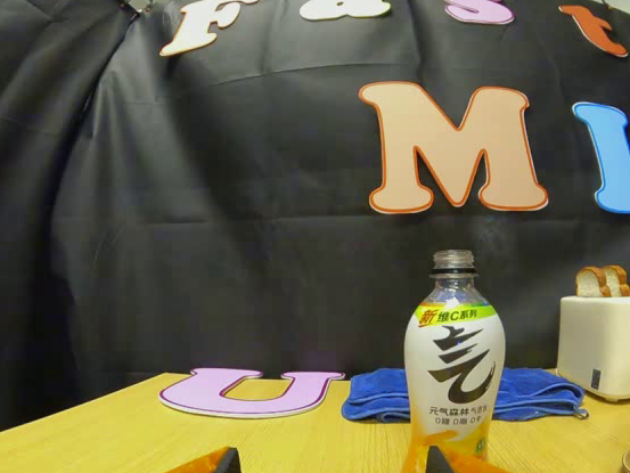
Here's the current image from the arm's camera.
Say the depth of the point at [168, 94]. (in centimeters) Roughly is fine.

90cm

How far away from the viewer does the point at [623, 319] sit? (in centimeters) Roughly is fine.

37cm

In this image, is the point at [626, 440] over 10cm away from the camera? Reply YES or NO.

YES

Am I right that the point at [490, 284] is closer to the camera than the point at [493, 455], or not? Reply YES or NO.

NO

What's the length of the vector from the point at [490, 284] to the point at [168, 94]? (in centimeters) Roughly is fine.

98cm

Tell me the distance from the viewpoint to the point at [408, 97]. (in centimeters) Roughly is fine.

72cm

Need depth of the point at [47, 336] from the camera. (in centimeters) Roughly is fine.

71cm

